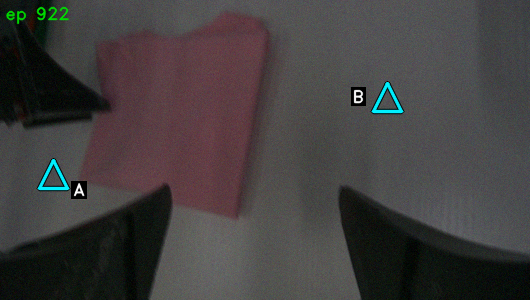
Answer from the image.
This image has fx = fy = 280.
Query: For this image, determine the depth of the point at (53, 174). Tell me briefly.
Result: Roughly 43.0 cm from the viewpoint.
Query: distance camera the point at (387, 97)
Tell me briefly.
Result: About 26.7 cm from the camera.
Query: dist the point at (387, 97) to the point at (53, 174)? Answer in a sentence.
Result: They're about 48.6 cm apart.
